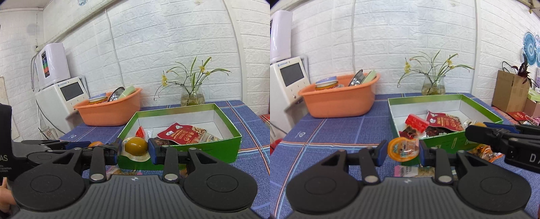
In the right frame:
* **the orange basin at 340,97 distance from viewpoint:** 35.5 centimeters
* **the orange-rimmed jelly cup at 403,149 range from camera:** 14.4 centimeters
* **lens-to-point at 398,150 distance:** 14.3 centimeters
* **further back: the point at 498,99 or the orange bag at 484,151:** The point at 498,99
